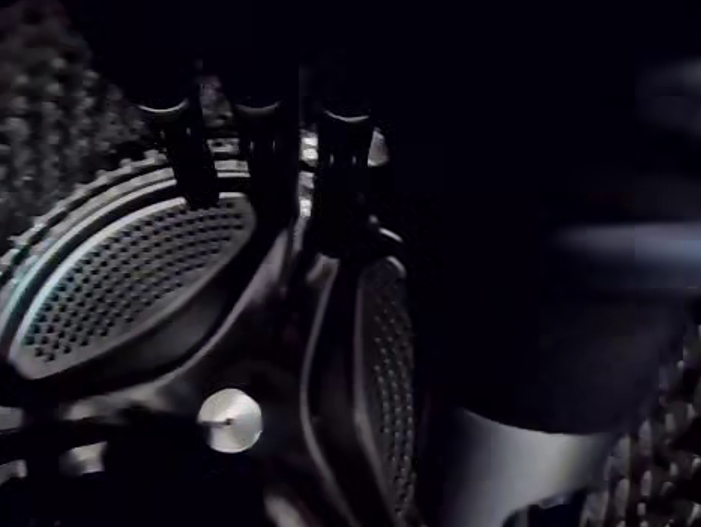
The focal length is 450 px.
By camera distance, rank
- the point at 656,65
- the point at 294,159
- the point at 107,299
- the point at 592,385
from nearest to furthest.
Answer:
1. the point at 656,65
2. the point at 592,385
3. the point at 294,159
4. the point at 107,299

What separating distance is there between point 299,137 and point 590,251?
11.3 centimetres

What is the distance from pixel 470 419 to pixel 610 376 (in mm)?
27

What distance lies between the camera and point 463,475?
0.312 ft

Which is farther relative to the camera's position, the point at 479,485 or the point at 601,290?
the point at 479,485

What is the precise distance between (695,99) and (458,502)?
3.41 inches

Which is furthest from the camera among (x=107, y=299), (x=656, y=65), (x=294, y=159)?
(x=107, y=299)

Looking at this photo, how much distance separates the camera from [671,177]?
68 mm

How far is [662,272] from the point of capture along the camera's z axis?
0.07m

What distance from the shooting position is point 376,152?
6.33 inches

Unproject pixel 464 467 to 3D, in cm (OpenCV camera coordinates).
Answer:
(2.4, 4.3, 9.4)

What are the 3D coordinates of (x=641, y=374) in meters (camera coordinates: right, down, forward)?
(0.053, 0.020, 0.081)

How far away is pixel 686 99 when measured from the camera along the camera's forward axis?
63 mm

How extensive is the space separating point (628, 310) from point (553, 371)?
0.053 ft

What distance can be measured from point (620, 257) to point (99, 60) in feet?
0.41

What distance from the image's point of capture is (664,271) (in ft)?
0.24

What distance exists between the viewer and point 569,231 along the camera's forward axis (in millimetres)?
70

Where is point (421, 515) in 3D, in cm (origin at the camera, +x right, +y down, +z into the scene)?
(1.7, 6.2, 11.0)

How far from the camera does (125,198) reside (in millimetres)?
474

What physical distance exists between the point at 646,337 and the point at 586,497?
0.04m

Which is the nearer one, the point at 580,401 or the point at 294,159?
the point at 580,401

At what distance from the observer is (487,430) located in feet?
0.29
